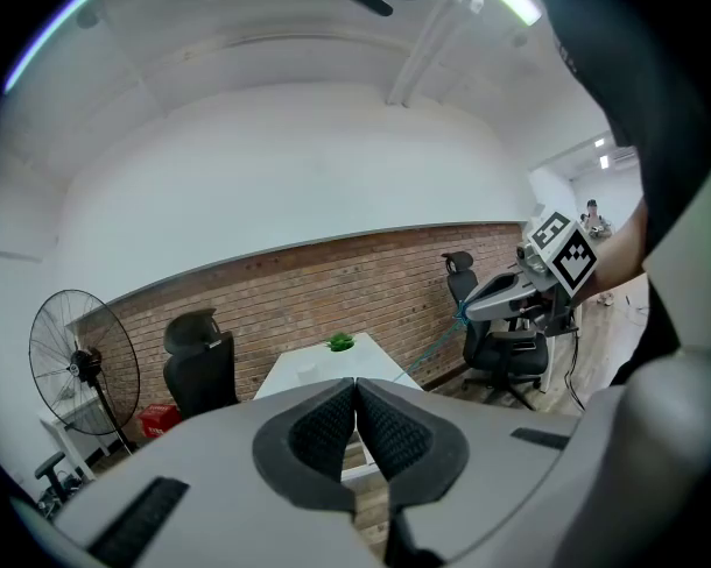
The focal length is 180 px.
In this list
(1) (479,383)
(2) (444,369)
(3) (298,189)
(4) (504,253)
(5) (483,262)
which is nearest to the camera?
(3) (298,189)

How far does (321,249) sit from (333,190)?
418 millimetres

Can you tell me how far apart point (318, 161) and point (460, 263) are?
121.8 centimetres

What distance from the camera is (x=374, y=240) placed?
4.339 feet

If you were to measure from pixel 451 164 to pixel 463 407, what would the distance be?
6.610ft

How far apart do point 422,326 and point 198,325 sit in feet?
4.89

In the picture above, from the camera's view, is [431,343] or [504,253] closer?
[431,343]

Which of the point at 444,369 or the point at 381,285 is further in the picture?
the point at 444,369

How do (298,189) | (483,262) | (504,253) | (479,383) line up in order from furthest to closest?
(504,253)
(483,262)
(479,383)
(298,189)

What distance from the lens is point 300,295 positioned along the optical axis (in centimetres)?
115.8

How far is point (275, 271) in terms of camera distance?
3.686ft

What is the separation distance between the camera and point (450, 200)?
138.5cm

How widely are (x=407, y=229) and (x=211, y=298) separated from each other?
1568 mm

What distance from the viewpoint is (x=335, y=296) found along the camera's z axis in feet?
4.00

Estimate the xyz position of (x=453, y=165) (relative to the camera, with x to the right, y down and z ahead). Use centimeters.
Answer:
(95.9, -116.1, 141.5)

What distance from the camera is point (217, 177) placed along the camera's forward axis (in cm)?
90.6

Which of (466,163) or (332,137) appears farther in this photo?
(466,163)

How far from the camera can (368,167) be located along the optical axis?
1.18 meters

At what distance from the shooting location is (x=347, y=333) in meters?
1.23

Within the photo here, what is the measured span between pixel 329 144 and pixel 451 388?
2240mm

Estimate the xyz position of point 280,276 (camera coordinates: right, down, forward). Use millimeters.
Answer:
(-506, -53, 1130)

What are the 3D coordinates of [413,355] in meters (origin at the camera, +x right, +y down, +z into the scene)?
(0.481, 0.594, 1.360)

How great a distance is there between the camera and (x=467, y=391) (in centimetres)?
121.5
